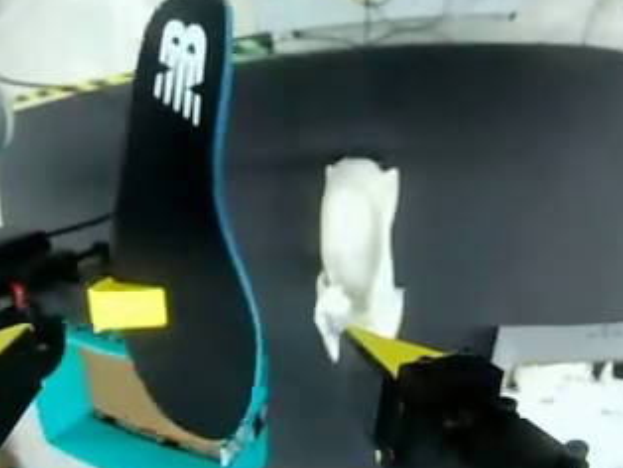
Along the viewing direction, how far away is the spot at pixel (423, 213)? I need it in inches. 21.1 inches
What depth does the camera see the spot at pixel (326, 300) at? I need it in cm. 44.9 centimetres
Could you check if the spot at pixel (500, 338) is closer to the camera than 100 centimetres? Yes
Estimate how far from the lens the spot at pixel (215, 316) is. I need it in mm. 205 millimetres
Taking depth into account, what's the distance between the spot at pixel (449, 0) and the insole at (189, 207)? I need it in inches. 44.7 inches
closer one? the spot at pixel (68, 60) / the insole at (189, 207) The insole at (189, 207)
